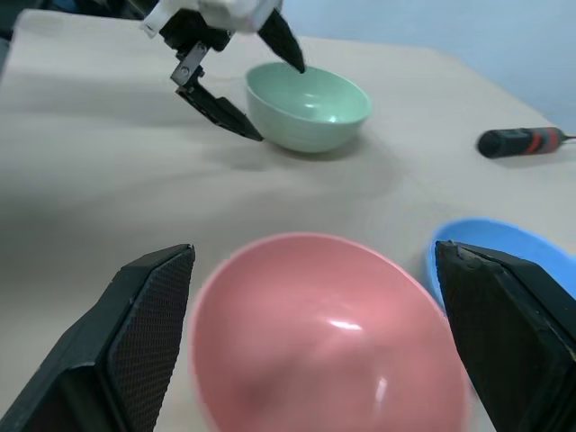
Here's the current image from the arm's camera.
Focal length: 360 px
Relative to the camera, the point at [541, 329] sits at a depth of 6cm.
Along the camera's viewing axis, the point at [373, 136] is 44cm out.
The estimated depth of the point at [168, 185] from the camera is 30cm.
In this image, the depth of the point at [366, 323] is roughly 23cm.
